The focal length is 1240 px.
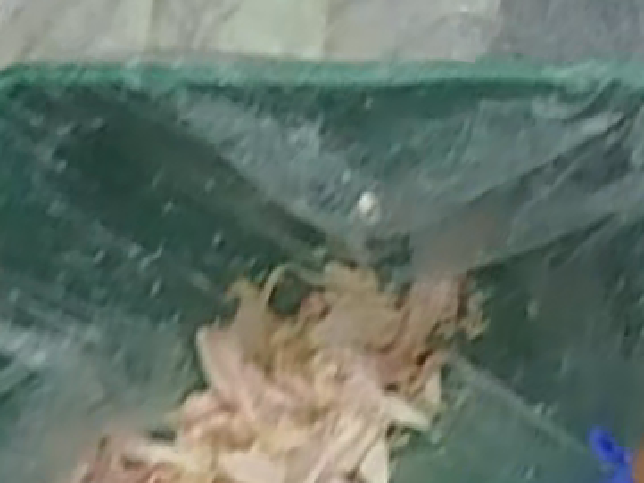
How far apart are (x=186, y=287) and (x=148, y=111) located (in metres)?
0.176

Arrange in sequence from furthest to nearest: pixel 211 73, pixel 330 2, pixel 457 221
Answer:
pixel 330 2 → pixel 457 221 → pixel 211 73

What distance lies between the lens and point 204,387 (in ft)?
3.345

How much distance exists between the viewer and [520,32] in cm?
141.4

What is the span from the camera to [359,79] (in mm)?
875

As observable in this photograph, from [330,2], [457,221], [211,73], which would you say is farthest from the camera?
[330,2]

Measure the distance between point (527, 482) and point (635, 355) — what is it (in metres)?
0.122

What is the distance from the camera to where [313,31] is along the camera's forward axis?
4.572 ft

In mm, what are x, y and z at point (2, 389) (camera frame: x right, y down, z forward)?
(-219, 102, 844)

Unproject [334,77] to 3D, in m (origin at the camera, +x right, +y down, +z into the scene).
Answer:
(0.009, -0.115, 0.878)

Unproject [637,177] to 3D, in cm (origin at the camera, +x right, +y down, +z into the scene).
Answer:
(21.3, -4.3, 84.4)

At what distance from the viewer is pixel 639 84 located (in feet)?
2.790

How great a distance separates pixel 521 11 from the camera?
141.6 centimetres

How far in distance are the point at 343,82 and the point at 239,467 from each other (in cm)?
32.6

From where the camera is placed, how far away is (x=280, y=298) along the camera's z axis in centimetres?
104.8

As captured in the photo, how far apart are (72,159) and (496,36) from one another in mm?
633

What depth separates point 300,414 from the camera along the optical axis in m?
1.010

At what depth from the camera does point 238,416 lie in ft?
3.304

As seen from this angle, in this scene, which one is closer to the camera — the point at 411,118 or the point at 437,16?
the point at 411,118

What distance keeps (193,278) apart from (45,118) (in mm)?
185

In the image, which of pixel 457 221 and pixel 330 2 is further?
pixel 330 2

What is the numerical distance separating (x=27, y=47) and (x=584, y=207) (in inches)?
30.66
